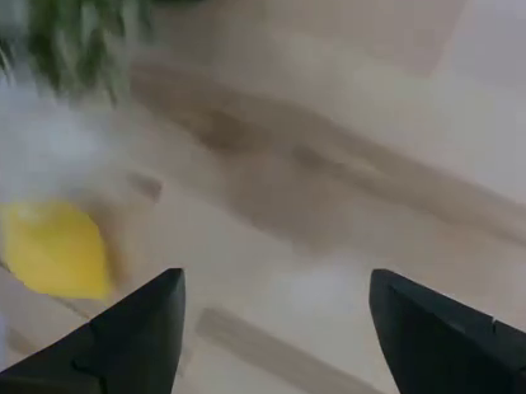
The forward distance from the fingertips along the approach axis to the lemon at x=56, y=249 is 0.089 meters.
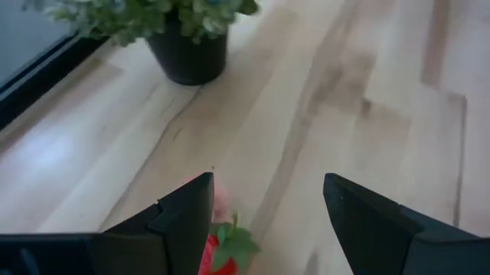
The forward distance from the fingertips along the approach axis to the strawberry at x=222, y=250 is 0.030 meters.
